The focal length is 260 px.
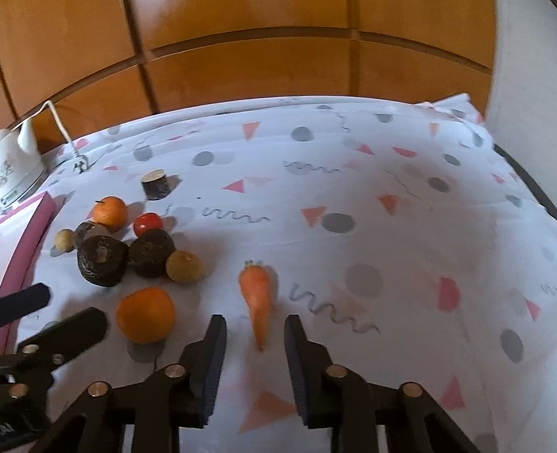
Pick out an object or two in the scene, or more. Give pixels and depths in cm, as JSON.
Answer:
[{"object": "small tapered orange carrot", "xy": [256, 295], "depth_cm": 16.5}]

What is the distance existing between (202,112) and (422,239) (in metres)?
0.415

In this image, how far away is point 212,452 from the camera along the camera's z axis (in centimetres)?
9.7

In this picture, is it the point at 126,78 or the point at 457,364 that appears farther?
the point at 126,78

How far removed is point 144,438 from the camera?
0.131ft

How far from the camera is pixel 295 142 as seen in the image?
347 mm

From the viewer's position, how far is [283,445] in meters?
0.102

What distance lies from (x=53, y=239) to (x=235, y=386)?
11.29 inches

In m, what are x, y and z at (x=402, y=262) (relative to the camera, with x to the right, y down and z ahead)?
(0.104, 0.027, 0.196)

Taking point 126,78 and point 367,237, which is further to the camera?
point 126,78

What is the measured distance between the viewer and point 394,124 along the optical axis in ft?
1.169

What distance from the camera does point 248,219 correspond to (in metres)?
0.242

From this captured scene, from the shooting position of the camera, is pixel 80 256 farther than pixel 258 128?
No

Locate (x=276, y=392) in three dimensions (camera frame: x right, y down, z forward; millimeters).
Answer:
(1, 95, 127)

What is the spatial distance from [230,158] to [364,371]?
0.947ft

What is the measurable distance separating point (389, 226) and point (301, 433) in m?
0.189

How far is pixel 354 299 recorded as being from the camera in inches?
6.85

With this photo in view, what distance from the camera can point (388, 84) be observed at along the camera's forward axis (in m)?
0.433
